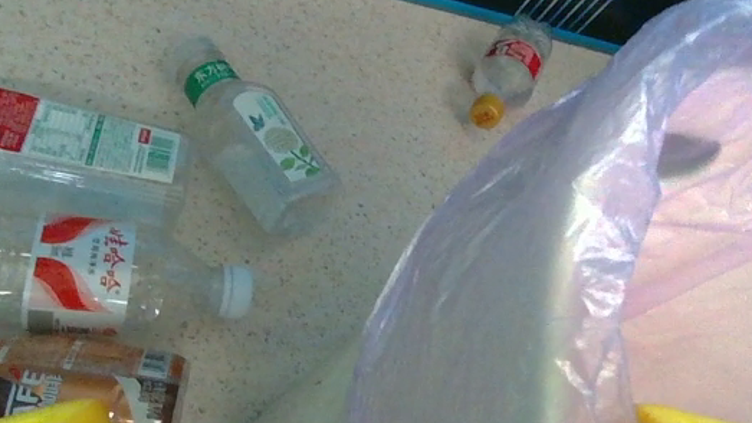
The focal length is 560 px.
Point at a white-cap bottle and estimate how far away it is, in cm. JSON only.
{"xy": [109, 279], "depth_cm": 28.9}
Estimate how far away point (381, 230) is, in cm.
45.5
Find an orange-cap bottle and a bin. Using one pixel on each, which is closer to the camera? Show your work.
Orange-cap bottle: at (509, 68), depth ≈ 53.4 cm
Bin: at (541, 315), depth ≈ 7.7 cm
Depths: 7.7 < 53.4
Closer to the camera: bin
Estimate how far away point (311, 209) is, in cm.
38.9
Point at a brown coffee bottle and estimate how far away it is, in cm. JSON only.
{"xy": [52, 380], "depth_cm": 26.4}
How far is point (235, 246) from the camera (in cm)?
39.4
